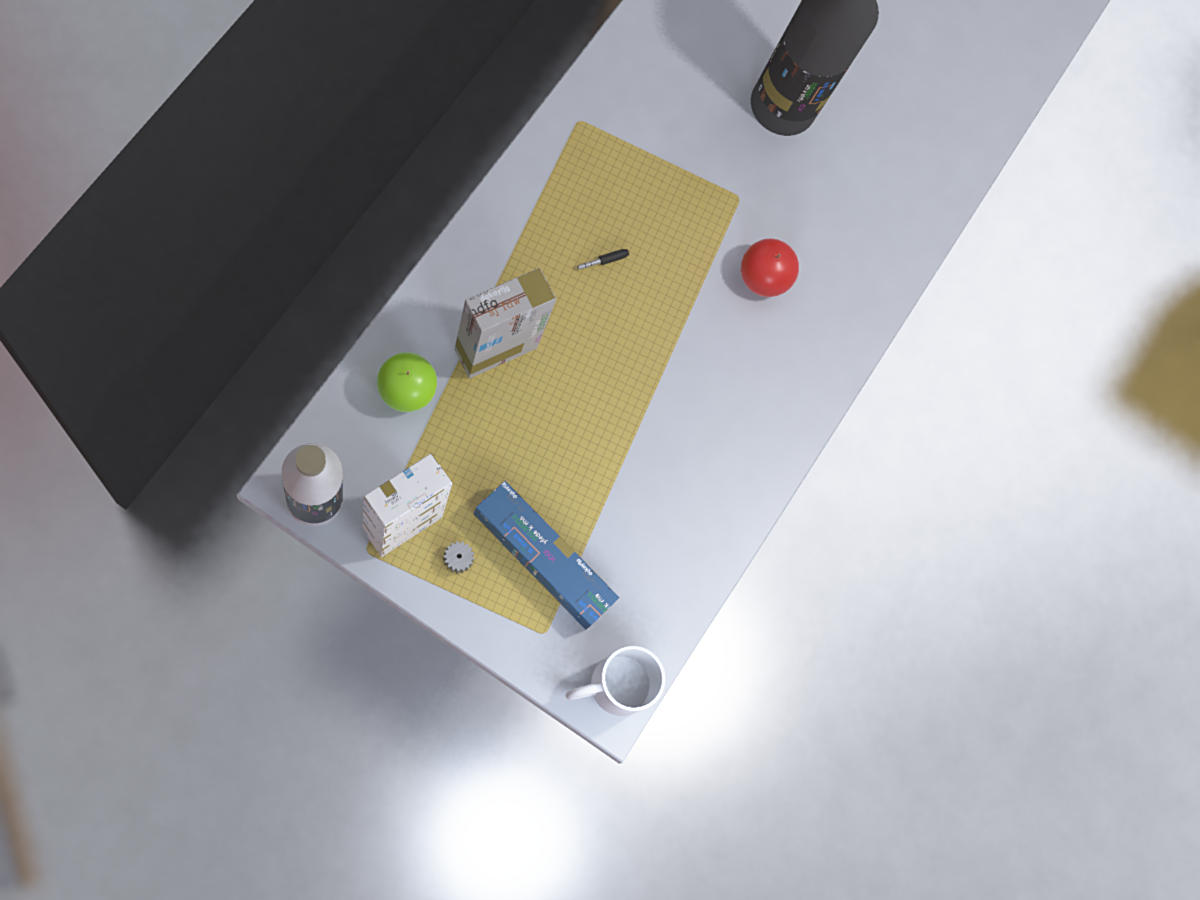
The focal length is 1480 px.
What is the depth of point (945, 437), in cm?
275.4
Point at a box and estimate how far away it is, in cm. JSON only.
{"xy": [405, 504], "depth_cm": 150.8}
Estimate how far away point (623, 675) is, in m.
1.677
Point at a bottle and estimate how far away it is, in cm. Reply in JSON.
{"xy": [313, 484], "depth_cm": 152.1}
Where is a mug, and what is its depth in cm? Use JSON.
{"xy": [625, 682], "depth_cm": 167.5}
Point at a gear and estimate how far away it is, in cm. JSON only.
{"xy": [461, 553], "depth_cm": 166.3}
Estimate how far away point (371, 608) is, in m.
2.505
